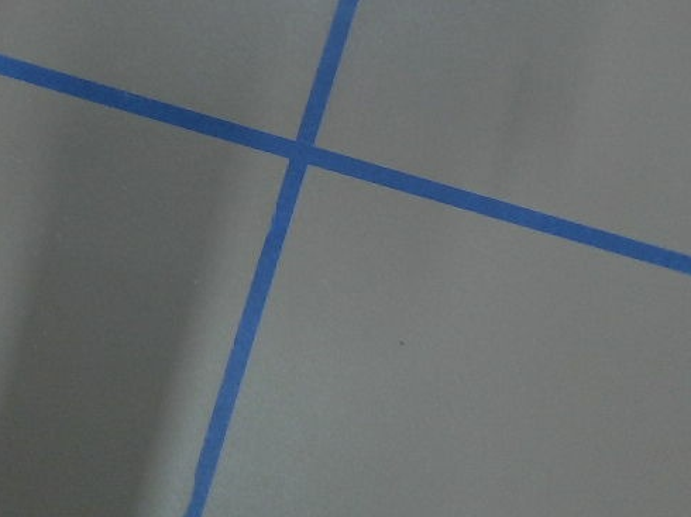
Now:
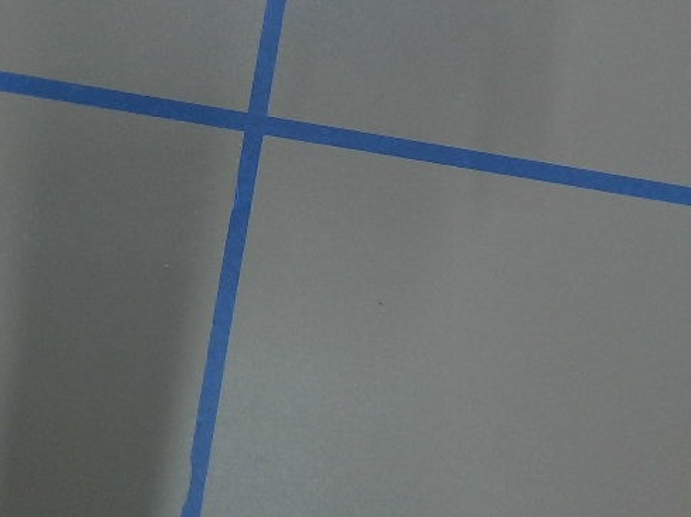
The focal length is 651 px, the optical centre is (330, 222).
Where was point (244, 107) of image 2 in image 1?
[292, 135]
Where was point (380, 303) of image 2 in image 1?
[400, 343]
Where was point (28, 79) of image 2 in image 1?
[83, 80]
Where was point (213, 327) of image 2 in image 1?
[234, 347]
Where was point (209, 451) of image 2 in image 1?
[214, 468]
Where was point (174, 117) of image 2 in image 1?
[222, 136]
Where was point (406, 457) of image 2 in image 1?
[407, 496]
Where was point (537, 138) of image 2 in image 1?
[575, 201]
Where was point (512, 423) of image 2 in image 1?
[514, 475]
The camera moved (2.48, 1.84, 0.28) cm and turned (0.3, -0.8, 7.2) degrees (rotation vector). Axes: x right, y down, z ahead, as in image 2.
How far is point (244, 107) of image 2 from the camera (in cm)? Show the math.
In image 1: (292, 135)
Lens distortion: small
With the camera's turn undone = (292, 135) rotated by (-0.3, 0.8, -7.2) degrees = (291, 143)
Parallax in x = 291 − 244 = 47 px
Pixels from centre = 291 − 330 = -39 px
Depth = (focal length × move right − pixels from centre × move ahead) ÷ parallax = (651 × 2.48 − (-39) × 0.28) ÷ 47 = (1614.48 − (-10.92)) ÷ 47 = 1625.4 ÷ 47 = 34.6 cm
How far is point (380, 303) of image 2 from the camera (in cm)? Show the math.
In image 1: (400, 343)
Lens distortion: small
With the camera's turn undone = (400, 343) rotated by (-0.3, 0.8, -7.2) degrees = (424, 336)
Parallax in x = 424 − 380 = 44 px
Pixels from centre = 424 − 330 = 94 px
Depth = (focal length × move right − pixels from centre × move ahead) ÷ parallax = (651 × 2.48 − 94 × 0.28) ÷ 44 = (1614.48 − 26.32) ÷ 44 = 1588.16 ÷ 44 = 36.1 cm
